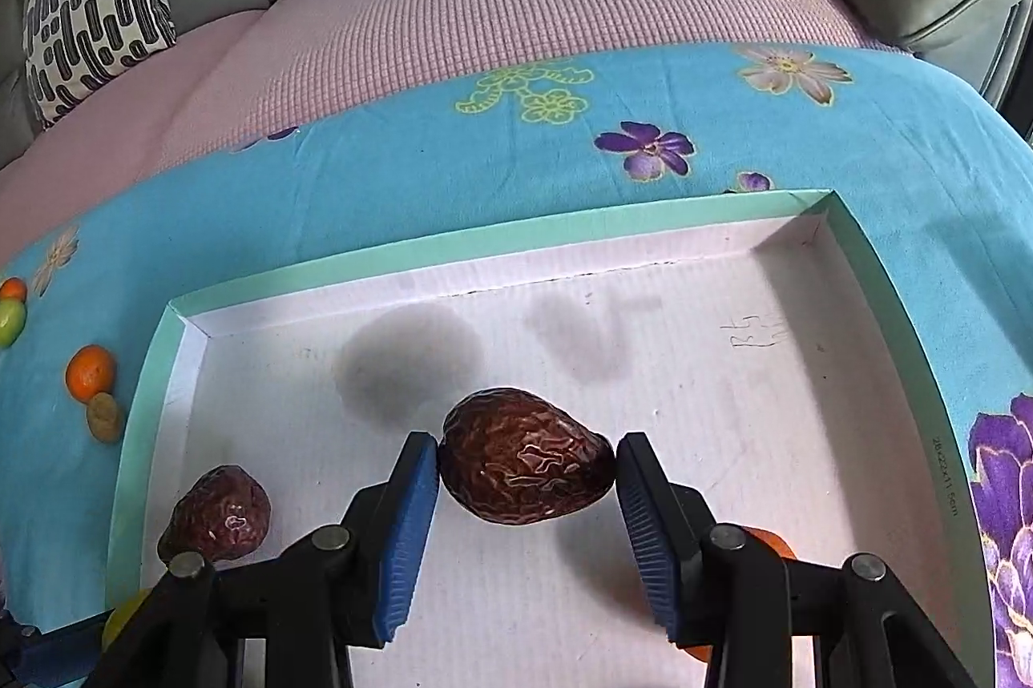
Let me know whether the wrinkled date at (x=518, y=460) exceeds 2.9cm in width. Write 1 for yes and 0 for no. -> 1
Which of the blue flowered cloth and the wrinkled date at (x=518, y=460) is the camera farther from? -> blue flowered cloth
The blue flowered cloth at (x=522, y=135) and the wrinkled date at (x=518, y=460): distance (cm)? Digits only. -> 18.6
